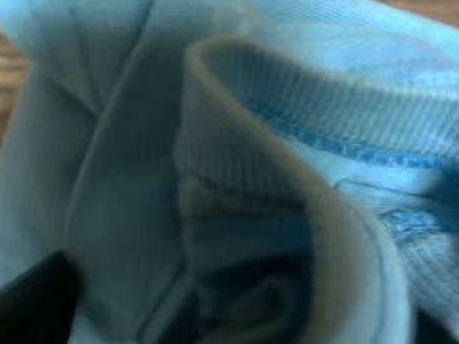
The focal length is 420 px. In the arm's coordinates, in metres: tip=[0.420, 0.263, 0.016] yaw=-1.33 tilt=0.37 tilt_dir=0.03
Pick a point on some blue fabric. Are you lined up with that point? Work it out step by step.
Blue fabric: at (293, 176)
Where the gripper would land: (188, 240)
Gap right in the image ~ 0.017 m
Gap up in the image ~ 0.027 m
Image right, in the arm's axes = (cos(yaw), sin(yaw)) = (cos(-1.33), sin(-1.33)) = (0.238, -0.971)
Image up, in the arm's axes = (-sin(yaw), cos(yaw)) = (0.971, 0.238)
Move = gap right * image right + gap up * image up = 0.017 * (0.238, -0.971) + 0.027 * (0.971, 0.238) = (0.030, -0.010) m
New position = tip + move = (0.420, 0.263) + (0.030, -0.010) = (0.450, 0.253) m
Distance to move = sqrt(0.030**2 + (-0.010)**2) = 0.032 m
Lined up (within 0.02 m)? 0.032 >= 0.02, so no
